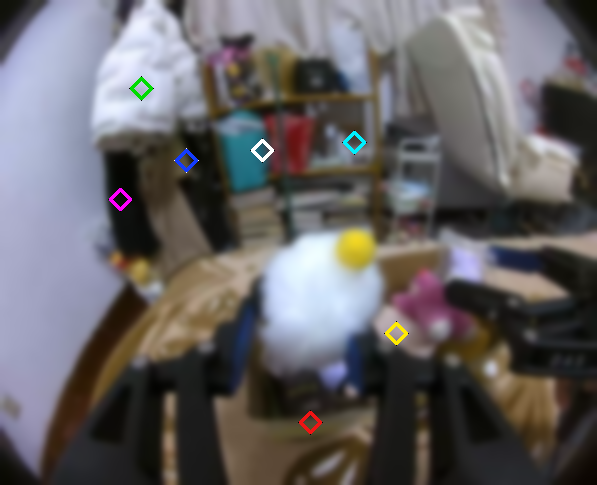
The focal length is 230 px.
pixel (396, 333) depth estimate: 190 mm
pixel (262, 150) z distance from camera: 847 mm
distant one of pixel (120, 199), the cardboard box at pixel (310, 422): Pixel (120, 199)
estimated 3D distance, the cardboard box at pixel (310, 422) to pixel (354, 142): 1188 mm
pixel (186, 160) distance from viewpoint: 854 mm
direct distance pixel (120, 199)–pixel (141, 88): 419 mm
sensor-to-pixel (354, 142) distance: 1076 mm
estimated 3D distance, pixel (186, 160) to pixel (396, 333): 969 mm
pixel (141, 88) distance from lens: 434 mm
